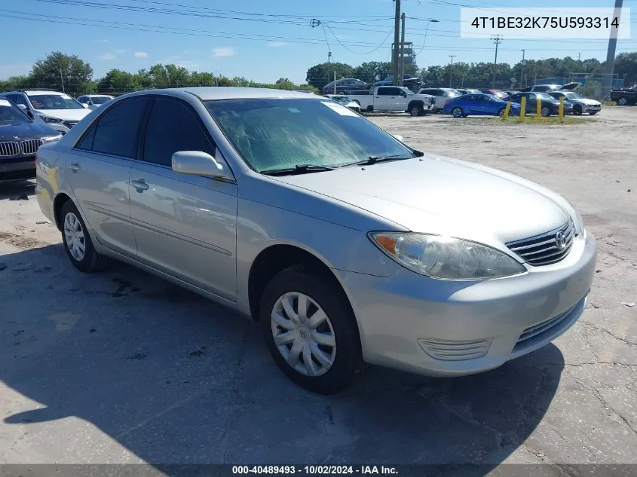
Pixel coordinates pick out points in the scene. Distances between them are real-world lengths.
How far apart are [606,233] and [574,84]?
45.3 metres

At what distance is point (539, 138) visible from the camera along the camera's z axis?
18344 mm

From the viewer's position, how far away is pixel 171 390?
3.17 meters

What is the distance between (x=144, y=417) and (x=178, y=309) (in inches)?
58.5

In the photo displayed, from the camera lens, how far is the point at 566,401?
301 centimetres

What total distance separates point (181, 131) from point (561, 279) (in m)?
2.63

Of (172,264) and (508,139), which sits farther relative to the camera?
(508,139)

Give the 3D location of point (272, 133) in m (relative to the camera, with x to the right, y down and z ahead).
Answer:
(-0.31, -0.71, 3.70)

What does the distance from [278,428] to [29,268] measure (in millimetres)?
3625

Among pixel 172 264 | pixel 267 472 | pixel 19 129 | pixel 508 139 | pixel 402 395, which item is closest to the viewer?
pixel 267 472

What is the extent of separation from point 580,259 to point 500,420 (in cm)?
99

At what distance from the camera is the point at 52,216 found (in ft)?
17.3

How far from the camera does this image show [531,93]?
1252 inches

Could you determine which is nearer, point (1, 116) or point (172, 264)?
point (172, 264)

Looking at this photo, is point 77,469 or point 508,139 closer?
point 77,469

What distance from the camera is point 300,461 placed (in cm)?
257

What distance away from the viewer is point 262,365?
136 inches

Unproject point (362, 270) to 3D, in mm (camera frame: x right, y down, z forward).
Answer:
(213, 158, 2670)

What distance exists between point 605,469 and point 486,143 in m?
15.4

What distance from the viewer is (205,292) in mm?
3689

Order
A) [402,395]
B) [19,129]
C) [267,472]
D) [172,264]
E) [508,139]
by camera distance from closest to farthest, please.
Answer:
[267,472], [402,395], [172,264], [19,129], [508,139]

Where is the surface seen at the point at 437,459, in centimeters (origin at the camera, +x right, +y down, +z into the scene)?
(56, 104, 257)

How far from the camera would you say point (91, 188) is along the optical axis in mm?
4547
